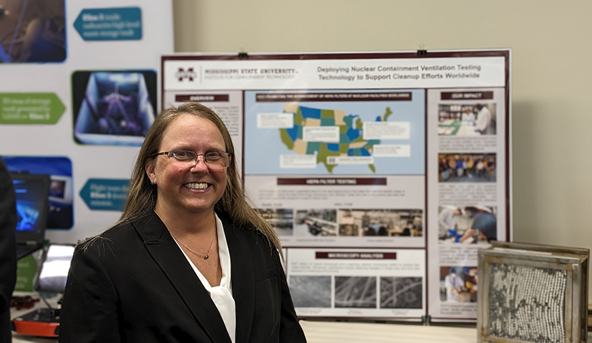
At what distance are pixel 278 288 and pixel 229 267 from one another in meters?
0.18

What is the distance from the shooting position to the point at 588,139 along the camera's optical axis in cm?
259

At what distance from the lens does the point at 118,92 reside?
2.82 metres

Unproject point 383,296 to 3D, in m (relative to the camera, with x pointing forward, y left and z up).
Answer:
(2.44, -0.42, -0.60)

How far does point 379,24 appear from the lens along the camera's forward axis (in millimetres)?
2744

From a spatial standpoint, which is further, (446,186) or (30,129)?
(30,129)

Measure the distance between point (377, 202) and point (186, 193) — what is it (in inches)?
51.3

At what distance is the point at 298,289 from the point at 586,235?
1497mm

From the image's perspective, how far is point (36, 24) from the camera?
289cm

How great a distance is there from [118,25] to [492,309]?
2365 millimetres

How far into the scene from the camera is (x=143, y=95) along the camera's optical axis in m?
2.81

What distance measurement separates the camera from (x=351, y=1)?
276 centimetres

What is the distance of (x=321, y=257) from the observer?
8.13ft

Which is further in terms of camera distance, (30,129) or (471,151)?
(30,129)

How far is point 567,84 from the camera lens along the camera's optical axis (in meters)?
2.59

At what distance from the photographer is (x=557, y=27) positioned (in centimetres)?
259

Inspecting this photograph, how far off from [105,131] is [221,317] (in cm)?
187

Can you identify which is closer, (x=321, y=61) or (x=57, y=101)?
(x=321, y=61)

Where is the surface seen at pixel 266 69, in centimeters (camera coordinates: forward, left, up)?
(250, 15, 50)

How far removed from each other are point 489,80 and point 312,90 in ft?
2.71

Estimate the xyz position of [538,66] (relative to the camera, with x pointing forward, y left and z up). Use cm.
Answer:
(262, -124, 54)
